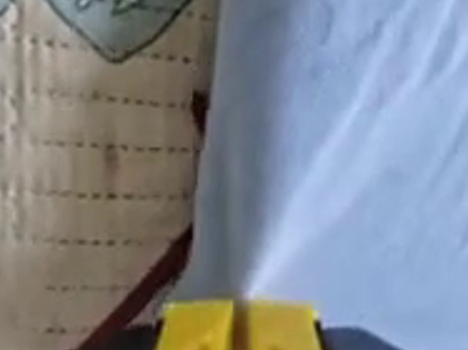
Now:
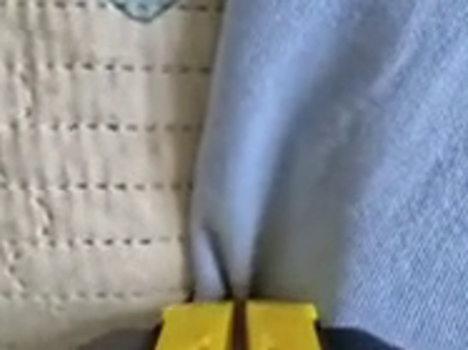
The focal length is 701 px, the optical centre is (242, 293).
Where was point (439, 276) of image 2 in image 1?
[359, 273]
